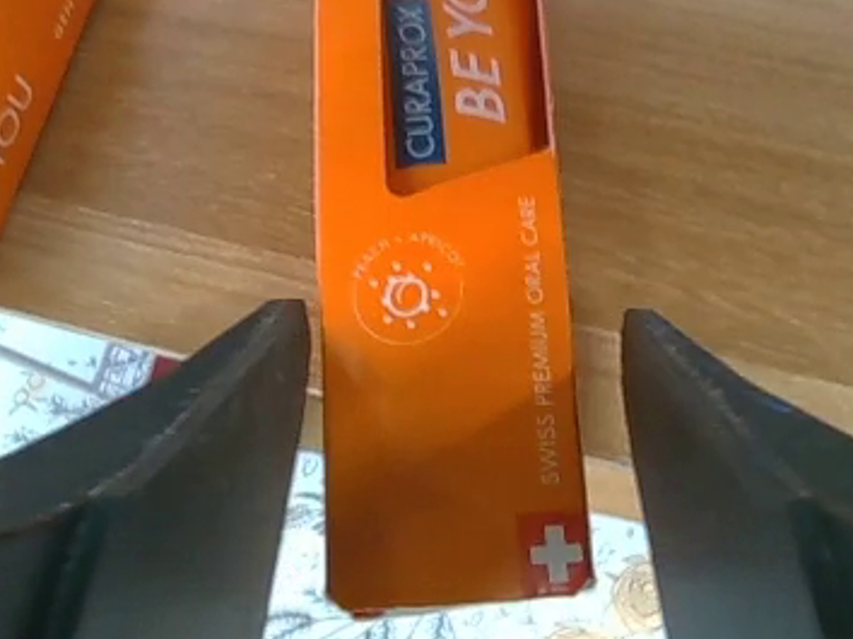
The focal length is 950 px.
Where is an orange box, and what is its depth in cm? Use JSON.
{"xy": [444, 280], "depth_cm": 13.3}
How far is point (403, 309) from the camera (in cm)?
13.2
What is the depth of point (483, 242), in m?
0.135
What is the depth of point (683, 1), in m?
0.187
